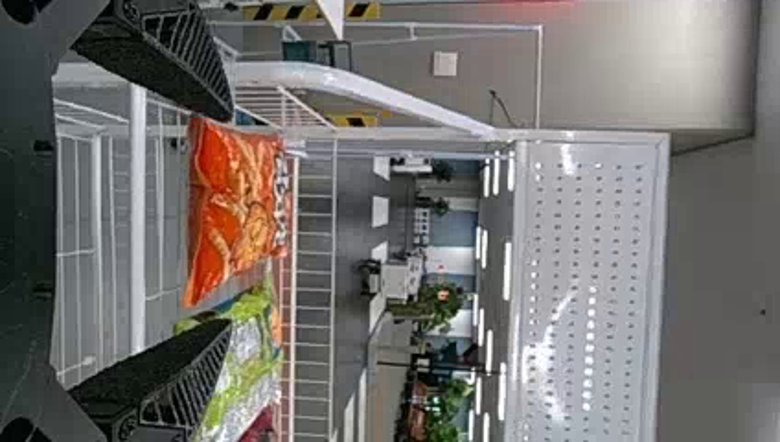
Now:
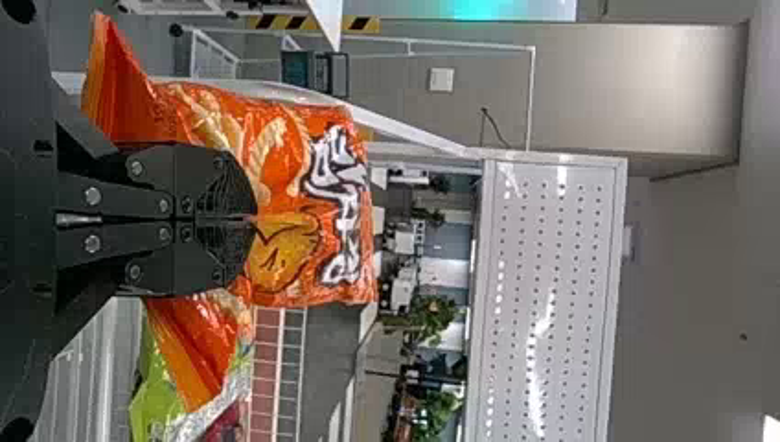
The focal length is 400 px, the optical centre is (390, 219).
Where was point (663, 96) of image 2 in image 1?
[674, 71]
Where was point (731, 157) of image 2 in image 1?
[745, 130]
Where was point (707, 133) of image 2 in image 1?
[720, 106]
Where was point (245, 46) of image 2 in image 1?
[244, 39]
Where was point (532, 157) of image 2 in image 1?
[566, 136]
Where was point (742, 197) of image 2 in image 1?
[759, 171]
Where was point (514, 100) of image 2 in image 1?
[520, 82]
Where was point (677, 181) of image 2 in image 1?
[689, 157]
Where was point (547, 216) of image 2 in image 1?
[584, 198]
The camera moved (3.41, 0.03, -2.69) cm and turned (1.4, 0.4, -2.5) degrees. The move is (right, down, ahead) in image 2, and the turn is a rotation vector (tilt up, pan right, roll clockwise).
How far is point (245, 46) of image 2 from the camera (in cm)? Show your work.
Same point in image 1: (244, 39)
Lens distortion: small
Without the rotation = (244, 39) rotated by (-1.4, -0.4, 2.5) degrees = (250, 44)
Parallax in x = 250 - 245 = 5 px, too small to triangulate
Depth: about 229.4 cm
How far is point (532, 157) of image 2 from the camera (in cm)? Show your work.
Same point in image 1: (566, 136)
Lens distortion: small
Without the rotation = (566, 136) rotated by (-1.4, -0.4, 2.5) degrees = (565, 154)
Parallax in x = 565 - 532 = 33 px
Pixels from centre = 565 - 390 = 175 px
Depth = (focal length * move right - pixels from centre * move ahead) / parallax = (400 * 3.41 - 175 * (-2.69)) / 33 = (1364 - (-470.75)) / 33 = 1834.75 / 33 = 55.6 cm
